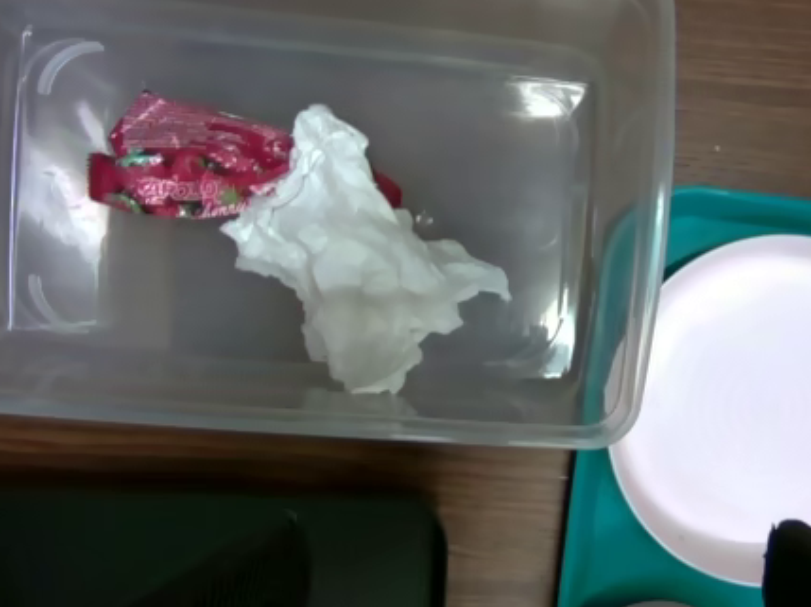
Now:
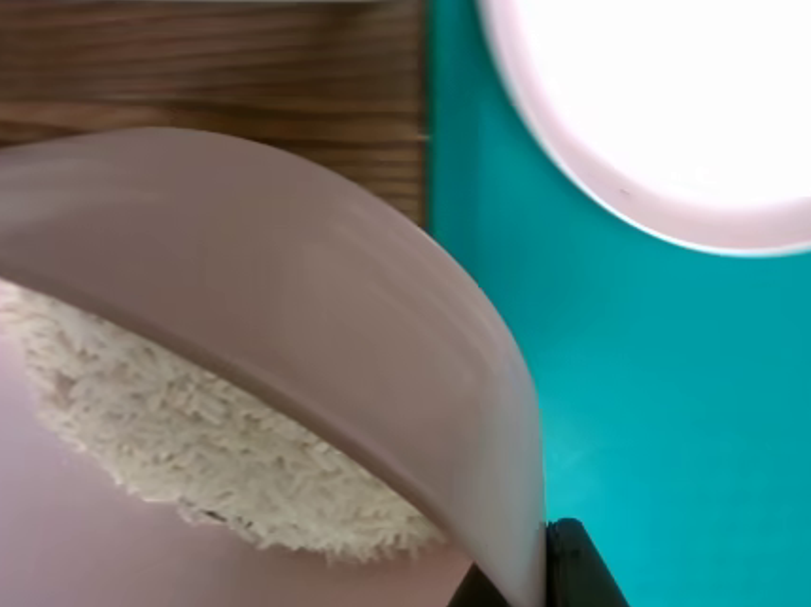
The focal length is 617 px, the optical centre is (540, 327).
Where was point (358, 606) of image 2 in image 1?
out of view
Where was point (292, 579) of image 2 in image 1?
out of view
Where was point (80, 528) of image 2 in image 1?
out of view
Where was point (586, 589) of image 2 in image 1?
on the gripper
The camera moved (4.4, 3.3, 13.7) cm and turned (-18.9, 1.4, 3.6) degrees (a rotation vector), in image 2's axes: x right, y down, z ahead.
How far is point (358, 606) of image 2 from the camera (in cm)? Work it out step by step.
In image 1: out of view, so can't triangulate
Depth by eye: about 12.0 cm
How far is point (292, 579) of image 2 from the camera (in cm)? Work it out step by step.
In image 1: out of view, so can't triangulate
Depth by eye: about 12.1 cm
